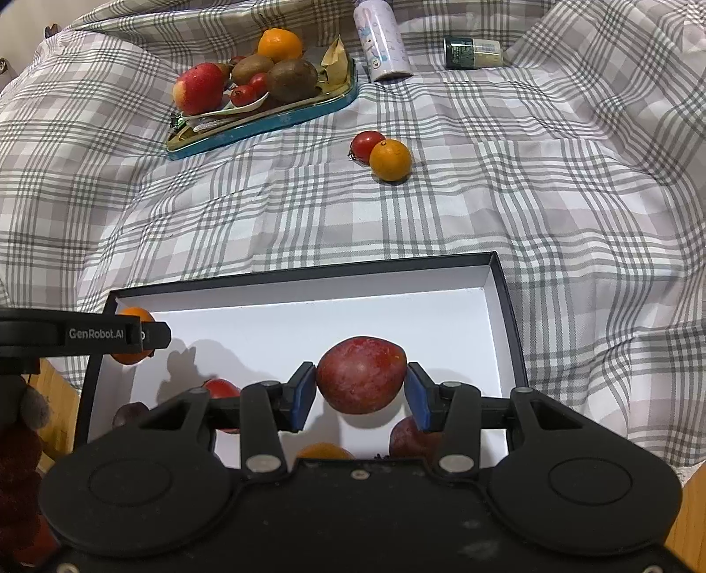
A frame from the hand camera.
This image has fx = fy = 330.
1. How far is the spot at (563,485) from the spot at (609,329)?
Options: 54.8 centimetres | 25.0 centimetres | 11.4 centimetres | 5.2 centimetres
25.0 centimetres
2. Tell me the distance from the viewpoint to the spot at (247,46).
Options: 45.5 centimetres | 20.2 centimetres | 13.5 centimetres | 30.3 centimetres
45.5 centimetres
3. If I drew a straight line from the spot at (515,192) to the spot at (247,46), how long would it be?
Options: 355.3 centimetres | 189.3 centimetres | 100.9 centimetres | 53.8 centimetres
53.8 centimetres
4. Verify: the spot at (609,329) has smaller depth from the camera than the spot at (515,192).
Options: No | Yes
Yes
5. In this image, which is closer: the spot at (282,324) or the spot at (563,485)?
Options: the spot at (282,324) | the spot at (563,485)
the spot at (563,485)
6. Is the spot at (533,190) more in the foreground than the spot at (540,432)?
Options: Yes | No
No
